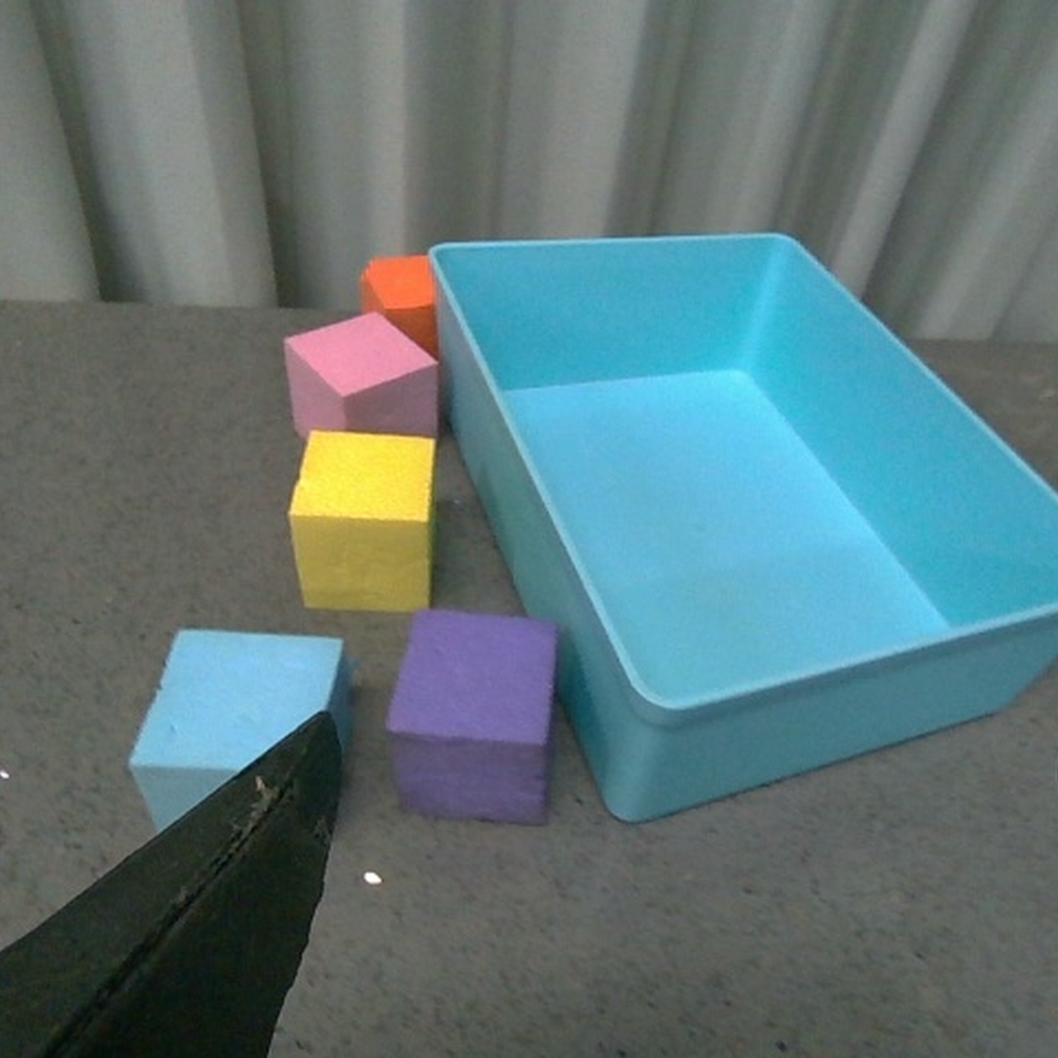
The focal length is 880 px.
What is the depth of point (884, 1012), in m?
0.321
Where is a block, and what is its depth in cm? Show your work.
Pixel: (470, 706)
Edge pixels: (463, 816), (478, 616)
Apparent span = √((478 − 463)² + (816 − 616)²) = 201 px
True span ≈ 7.9 cm
Depth = focal length × true span / apparent span = 880 × 7.9 / 201 = 34.6 cm
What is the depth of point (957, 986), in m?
0.332
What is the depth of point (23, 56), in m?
0.490
